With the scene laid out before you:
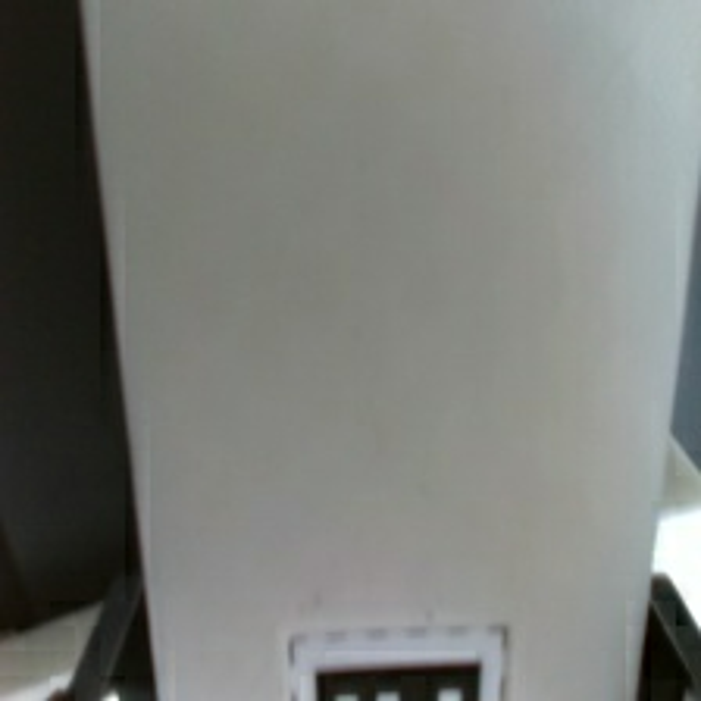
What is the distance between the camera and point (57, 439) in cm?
24.4

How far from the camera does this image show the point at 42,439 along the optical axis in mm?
243

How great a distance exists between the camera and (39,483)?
24.7 centimetres

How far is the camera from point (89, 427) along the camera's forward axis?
24.5 cm

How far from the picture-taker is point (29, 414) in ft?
0.784

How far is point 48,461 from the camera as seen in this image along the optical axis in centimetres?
24.6

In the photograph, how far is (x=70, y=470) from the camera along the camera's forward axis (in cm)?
24.9
